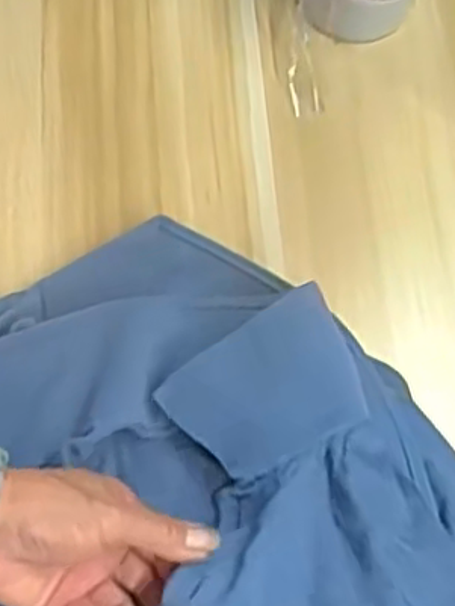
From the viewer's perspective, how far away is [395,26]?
637 mm

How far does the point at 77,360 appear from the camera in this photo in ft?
1.648

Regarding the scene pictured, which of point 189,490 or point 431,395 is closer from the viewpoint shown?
point 189,490

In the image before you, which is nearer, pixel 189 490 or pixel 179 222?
pixel 189 490

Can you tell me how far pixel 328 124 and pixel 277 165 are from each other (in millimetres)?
51

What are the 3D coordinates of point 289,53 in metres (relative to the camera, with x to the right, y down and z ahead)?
(0.042, -0.175, 0.612)

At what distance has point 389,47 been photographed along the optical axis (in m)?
0.636

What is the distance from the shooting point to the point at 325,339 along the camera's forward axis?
48.1cm

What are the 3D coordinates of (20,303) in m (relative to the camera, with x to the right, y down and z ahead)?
(-0.128, 0.000, 0.524)

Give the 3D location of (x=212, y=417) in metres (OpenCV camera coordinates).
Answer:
(-0.009, 0.063, 0.476)

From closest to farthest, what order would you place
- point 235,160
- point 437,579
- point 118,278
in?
point 437,579 < point 118,278 < point 235,160

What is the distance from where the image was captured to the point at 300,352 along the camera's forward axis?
47.8 centimetres

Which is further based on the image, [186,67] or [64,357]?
[186,67]

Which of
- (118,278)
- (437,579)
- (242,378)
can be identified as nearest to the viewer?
(437,579)

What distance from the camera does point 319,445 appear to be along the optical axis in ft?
1.502

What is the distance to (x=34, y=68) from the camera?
0.601m

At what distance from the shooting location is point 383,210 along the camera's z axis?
59.9 cm

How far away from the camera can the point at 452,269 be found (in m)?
0.585

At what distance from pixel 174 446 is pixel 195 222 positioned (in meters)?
0.156

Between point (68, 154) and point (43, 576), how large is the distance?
29.7cm

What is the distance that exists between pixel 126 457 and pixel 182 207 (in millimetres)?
173

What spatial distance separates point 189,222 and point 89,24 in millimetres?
172

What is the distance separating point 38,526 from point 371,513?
0.537 ft
